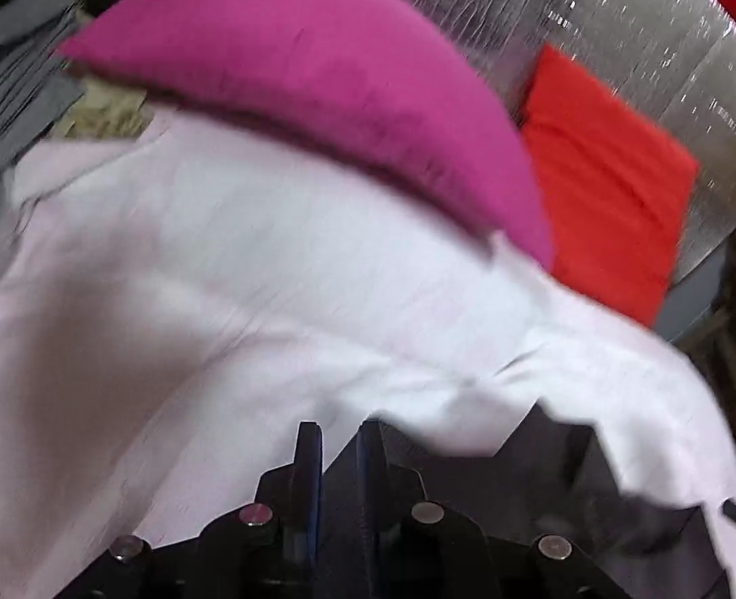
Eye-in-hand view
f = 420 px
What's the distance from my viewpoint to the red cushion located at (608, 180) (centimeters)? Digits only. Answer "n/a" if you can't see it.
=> 56.2
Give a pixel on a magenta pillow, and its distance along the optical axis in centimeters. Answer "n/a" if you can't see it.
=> (323, 71), 23.1 centimetres
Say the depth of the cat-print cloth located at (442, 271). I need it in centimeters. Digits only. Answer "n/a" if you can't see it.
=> n/a
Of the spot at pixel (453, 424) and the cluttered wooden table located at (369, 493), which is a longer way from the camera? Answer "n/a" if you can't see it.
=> n/a
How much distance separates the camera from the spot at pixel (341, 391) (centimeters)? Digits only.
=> 28.9
